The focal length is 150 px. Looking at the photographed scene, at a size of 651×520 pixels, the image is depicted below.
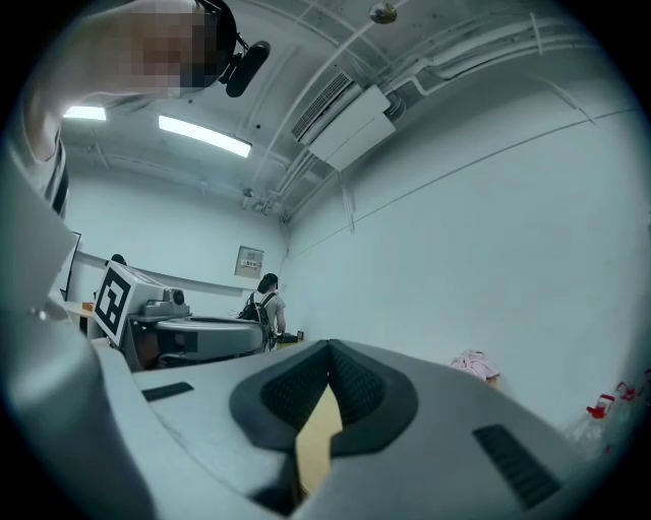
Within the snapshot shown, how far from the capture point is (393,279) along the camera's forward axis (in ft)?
4.143

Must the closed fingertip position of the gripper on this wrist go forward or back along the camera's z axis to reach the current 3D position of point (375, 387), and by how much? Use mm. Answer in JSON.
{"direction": "back", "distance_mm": 43}

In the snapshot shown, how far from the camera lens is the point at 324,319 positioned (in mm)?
1836

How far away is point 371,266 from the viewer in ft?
4.814

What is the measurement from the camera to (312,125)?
1342 mm

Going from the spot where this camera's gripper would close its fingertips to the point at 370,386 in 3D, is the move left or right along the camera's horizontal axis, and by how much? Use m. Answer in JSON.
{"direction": "right", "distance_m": 0.030}

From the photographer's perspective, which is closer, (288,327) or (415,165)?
(415,165)

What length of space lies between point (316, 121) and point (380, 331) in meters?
2.191

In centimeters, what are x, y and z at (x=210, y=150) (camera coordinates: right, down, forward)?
(-189.9, -179.4, 180.5)

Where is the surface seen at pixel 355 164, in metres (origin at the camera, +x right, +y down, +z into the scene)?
(0.415, -1.445, 2.038)

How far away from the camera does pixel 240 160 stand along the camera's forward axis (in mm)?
2082

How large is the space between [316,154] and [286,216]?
175.3 cm

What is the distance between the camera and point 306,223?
8.919ft

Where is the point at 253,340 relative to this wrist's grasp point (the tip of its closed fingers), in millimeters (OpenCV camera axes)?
(-65, 25, 26)

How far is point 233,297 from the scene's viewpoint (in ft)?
8.026

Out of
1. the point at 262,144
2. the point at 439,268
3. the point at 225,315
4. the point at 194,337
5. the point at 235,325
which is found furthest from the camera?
the point at 225,315

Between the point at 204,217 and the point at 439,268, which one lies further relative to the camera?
the point at 204,217

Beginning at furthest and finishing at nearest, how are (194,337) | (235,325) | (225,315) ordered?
(225,315)
(235,325)
(194,337)

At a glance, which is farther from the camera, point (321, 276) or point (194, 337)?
point (321, 276)

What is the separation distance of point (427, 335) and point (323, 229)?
6.035 ft

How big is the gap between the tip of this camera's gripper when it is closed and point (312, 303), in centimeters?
207.0

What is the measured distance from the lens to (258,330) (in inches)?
5.50

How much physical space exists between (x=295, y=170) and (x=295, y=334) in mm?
2573

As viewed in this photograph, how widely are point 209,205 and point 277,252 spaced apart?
162.5 cm

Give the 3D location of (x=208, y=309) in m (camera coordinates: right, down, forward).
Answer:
(-2.000, 0.804, 2.137)

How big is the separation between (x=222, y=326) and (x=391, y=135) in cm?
240.4

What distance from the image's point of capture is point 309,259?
2.401 meters
